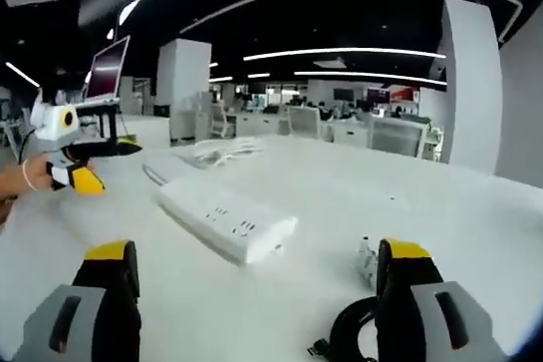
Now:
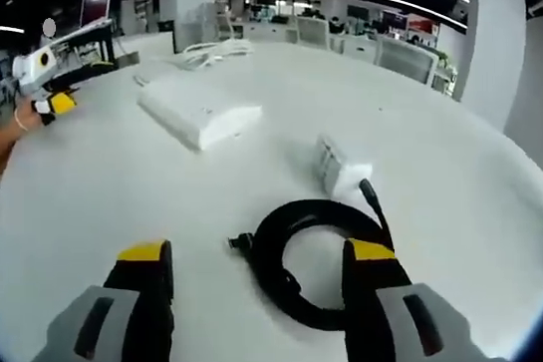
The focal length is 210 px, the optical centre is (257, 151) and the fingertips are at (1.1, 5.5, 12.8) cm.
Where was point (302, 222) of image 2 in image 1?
[366, 318]
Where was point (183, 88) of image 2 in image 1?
[209, 195]
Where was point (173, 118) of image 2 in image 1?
[212, 234]
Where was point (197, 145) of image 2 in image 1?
[242, 260]
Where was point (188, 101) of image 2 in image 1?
[222, 213]
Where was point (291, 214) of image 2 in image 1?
[355, 315]
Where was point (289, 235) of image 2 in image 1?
[358, 329]
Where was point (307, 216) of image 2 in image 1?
[368, 313]
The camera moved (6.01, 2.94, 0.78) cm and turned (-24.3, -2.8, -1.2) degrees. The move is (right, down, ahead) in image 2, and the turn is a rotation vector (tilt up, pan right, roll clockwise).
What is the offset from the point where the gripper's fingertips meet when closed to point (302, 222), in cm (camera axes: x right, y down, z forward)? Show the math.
Same point in image 1: (366, 318)
Lens distortion: too large to triangulate
Depth by eye ≈ 14.1 cm
Right of the camera ≈ 3.2 cm
Down from the camera ≈ 5.1 cm
Offset = (right, down, depth) - fingertips = (3.2, 5.1, 14.1) - (1.1, 5.5, 12.8) = (2.1, -0.4, 1.3) cm
Would closing now pinch that exact spot? maybe
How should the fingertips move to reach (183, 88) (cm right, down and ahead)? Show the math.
Same point in image 1: (209, 195)
Lens distortion: too large to triangulate
Depth by eye ≈ 29.4 cm
Right of the camera ≈ -11.2 cm
Down from the camera ≈ -9.6 cm
Offset = (right, down, depth) - fingertips = (-11.2, -9.6, 29.4) - (1.1, 5.5, 12.8) = (-12.3, -15.1, 16.6) cm
Would closing now pinch that exact spot? no
